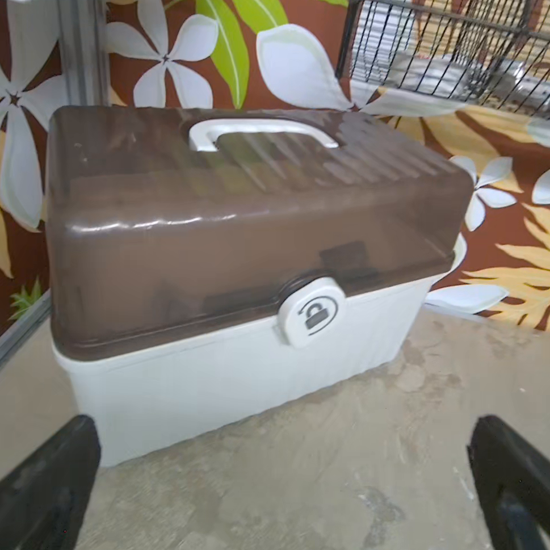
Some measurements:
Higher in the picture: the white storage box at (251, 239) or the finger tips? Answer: the white storage box at (251, 239)
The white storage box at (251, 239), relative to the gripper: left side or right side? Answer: left
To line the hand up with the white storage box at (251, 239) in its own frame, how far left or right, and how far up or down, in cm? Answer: 2.0 cm left, 2.5 cm down
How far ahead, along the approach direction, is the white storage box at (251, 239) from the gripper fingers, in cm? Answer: around 14.0 cm
